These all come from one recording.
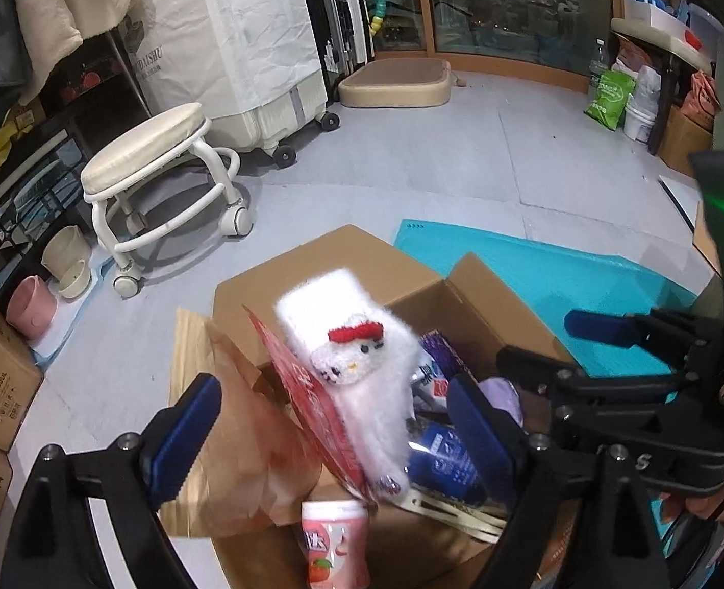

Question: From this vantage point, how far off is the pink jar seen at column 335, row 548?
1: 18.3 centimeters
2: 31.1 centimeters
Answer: 1: 18.3 centimeters

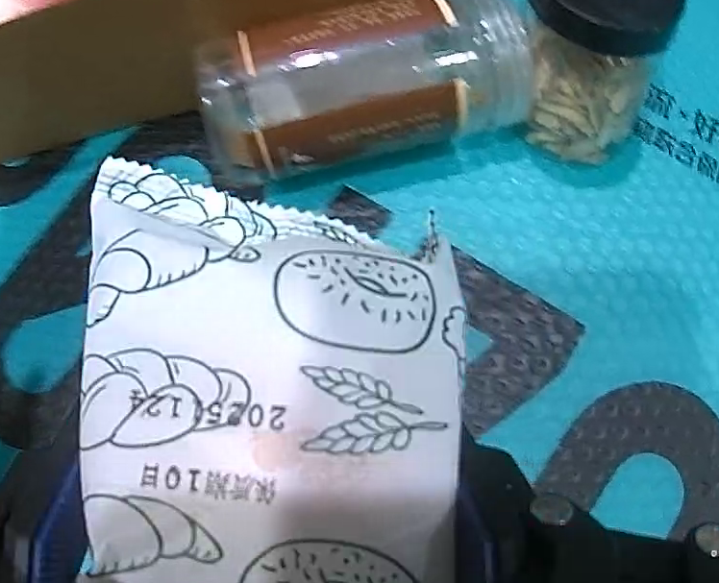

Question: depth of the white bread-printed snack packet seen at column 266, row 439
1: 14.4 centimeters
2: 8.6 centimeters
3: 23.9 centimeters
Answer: 2: 8.6 centimeters

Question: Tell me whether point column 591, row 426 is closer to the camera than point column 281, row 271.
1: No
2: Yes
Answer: 1: No

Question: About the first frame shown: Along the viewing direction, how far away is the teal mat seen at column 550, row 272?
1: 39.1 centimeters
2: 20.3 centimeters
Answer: 1: 39.1 centimeters

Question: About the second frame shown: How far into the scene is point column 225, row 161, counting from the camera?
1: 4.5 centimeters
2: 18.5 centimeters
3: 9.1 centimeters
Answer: 2: 18.5 centimeters

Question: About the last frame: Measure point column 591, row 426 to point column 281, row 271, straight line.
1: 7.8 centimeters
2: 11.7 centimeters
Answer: 2: 11.7 centimeters

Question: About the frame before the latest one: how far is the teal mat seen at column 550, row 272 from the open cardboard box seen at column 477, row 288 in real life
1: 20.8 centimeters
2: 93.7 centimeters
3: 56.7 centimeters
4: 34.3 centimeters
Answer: 1: 20.8 centimeters

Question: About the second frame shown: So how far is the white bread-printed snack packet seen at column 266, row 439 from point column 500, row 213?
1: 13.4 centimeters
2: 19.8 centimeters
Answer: 1: 13.4 centimeters

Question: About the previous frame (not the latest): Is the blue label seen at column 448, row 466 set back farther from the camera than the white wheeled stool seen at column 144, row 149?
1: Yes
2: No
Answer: 2: No

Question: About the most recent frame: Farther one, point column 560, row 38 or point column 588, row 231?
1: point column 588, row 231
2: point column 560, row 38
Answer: 1: point column 588, row 231

